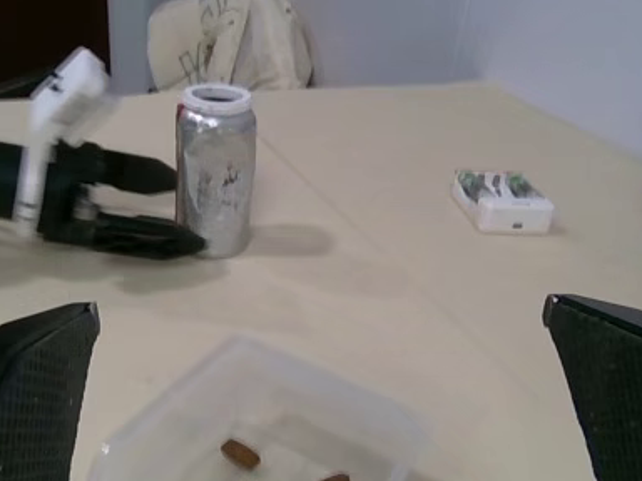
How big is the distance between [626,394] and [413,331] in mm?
328

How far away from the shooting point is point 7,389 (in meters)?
0.07

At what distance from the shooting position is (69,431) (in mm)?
86

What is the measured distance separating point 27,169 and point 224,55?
3.501 feet

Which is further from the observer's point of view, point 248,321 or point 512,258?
point 512,258

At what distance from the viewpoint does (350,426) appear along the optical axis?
1.083 feet

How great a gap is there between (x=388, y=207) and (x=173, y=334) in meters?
0.24

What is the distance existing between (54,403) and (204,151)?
345mm

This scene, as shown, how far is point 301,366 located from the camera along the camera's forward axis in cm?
36.2

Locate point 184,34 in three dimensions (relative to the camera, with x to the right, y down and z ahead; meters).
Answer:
(-0.316, -0.475, 1.512)

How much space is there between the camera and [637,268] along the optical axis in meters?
0.52

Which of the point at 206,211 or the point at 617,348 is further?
the point at 206,211

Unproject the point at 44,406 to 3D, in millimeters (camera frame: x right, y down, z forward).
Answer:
(-33, 20, 76)

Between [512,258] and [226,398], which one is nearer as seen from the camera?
[226,398]

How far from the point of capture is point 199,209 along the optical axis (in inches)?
17.08

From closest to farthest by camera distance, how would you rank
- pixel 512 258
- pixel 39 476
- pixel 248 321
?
pixel 39 476
pixel 248 321
pixel 512 258

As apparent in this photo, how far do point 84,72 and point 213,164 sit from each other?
0.311 ft

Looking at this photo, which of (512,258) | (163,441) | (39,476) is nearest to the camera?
(39,476)

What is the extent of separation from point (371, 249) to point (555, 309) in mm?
389

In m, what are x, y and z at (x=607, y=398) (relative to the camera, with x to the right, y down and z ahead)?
(0.037, 0.021, 0.088)

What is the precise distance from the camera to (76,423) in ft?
0.29

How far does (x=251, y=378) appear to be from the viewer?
351mm

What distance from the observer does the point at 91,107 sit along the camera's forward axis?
14.85 inches
